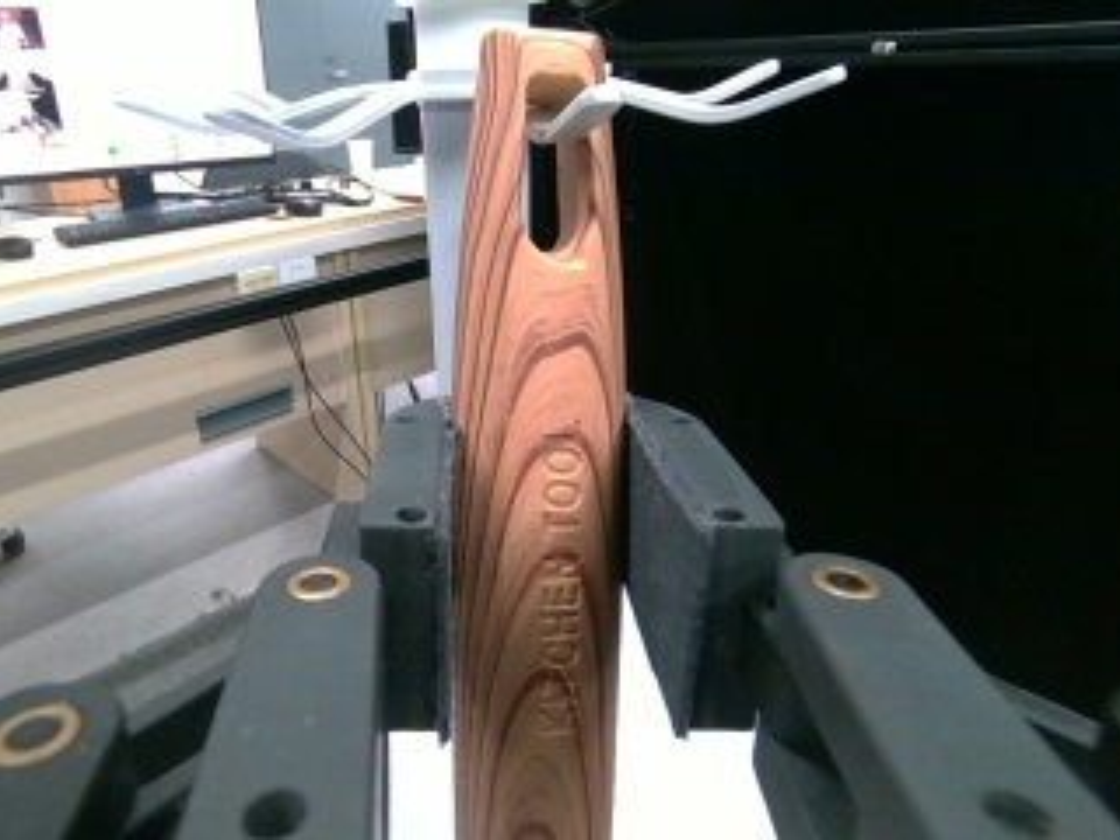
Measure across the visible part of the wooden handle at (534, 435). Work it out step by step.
Actual size ≈ 2.0 cm
Opposite edges: (467, 435), (621, 435)
Size in pixels = 621 - 467 = 154 px
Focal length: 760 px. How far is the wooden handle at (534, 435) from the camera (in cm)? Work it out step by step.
Distance from the camera = focal length × actual size / size in pixels = 760 × 2.0 / 154 = 9.9 cm
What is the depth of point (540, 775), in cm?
9.9
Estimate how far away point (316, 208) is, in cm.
173.0
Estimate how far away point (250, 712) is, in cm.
5.5
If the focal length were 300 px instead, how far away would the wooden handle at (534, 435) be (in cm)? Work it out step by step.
Distance from the camera = focal length × actual size / size in pixels = 300 × 2.0 / 154 = 3.9 cm
